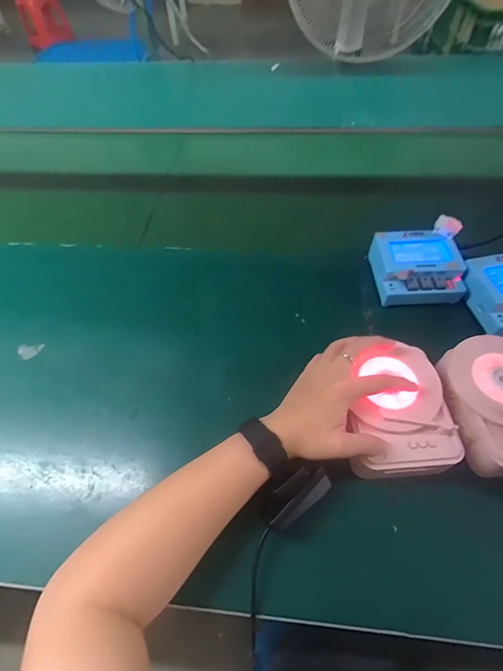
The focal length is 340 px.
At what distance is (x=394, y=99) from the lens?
104.1 centimetres

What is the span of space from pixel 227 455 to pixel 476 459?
9.47 inches

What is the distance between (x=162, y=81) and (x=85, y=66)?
0.294m

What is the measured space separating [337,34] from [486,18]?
50.1 centimetres

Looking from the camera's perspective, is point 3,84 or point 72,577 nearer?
point 72,577

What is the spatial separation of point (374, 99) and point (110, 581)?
1.322 meters

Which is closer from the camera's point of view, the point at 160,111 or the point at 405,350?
the point at 405,350

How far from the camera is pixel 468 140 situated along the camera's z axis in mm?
772

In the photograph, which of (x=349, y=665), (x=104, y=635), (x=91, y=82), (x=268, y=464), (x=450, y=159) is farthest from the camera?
(x=91, y=82)

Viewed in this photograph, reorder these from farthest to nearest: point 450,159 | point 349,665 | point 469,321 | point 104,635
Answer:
1. point 450,159
2. point 469,321
3. point 349,665
4. point 104,635

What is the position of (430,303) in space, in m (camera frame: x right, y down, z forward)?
(0.234, -0.041, 0.450)

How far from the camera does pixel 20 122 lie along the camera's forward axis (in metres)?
1.346

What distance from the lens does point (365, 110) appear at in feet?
3.517

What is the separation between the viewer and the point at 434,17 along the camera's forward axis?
34.55 inches

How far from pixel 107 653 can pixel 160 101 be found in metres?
1.450

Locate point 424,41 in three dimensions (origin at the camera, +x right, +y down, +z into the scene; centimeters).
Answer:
(71.9, -122.1, 143.1)

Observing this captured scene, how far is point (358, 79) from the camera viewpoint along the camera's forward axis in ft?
3.473

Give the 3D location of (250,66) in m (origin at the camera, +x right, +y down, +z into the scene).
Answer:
(-0.004, -0.869, 1.116)

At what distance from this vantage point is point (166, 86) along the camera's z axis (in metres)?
1.178

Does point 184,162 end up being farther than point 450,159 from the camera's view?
Yes

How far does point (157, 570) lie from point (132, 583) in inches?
0.82

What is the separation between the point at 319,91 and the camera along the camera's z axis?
41.18 inches

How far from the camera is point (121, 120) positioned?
1288 mm
